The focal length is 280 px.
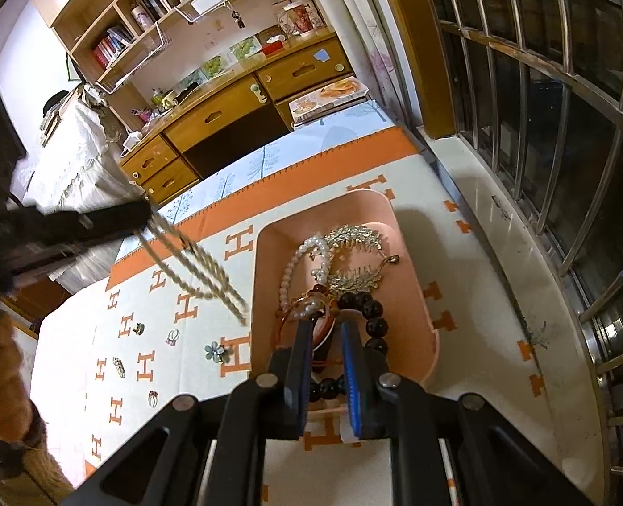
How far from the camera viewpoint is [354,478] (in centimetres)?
14.6

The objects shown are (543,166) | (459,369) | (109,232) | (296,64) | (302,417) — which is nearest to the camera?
(302,417)

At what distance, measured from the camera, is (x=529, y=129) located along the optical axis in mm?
378

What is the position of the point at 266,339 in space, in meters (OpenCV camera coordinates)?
(-0.037, 0.070, 0.212)

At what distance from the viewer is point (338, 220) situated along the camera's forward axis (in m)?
0.262

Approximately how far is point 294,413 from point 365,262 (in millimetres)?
186

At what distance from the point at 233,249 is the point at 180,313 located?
0.111m

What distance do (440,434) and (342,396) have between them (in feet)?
0.396

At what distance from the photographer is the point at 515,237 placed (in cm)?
52.5

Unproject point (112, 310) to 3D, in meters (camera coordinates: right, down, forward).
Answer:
(-0.398, 0.111, 0.430)

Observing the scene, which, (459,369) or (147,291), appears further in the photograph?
(147,291)

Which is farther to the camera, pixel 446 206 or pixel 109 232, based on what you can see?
pixel 446 206

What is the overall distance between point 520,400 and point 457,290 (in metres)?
0.102

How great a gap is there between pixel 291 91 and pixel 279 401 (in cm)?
109.7

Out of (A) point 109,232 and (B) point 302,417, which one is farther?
(A) point 109,232

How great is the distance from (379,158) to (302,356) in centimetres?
29.1

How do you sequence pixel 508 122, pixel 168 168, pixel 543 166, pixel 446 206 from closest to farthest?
pixel 446 206
pixel 543 166
pixel 508 122
pixel 168 168

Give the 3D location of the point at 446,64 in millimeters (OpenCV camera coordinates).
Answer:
(388, -558, 586)

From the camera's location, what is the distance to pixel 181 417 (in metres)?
0.060

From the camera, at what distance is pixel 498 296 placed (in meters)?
0.173

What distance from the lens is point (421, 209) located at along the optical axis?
0.250 metres

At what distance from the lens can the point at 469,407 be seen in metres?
0.058

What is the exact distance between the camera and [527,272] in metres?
0.469
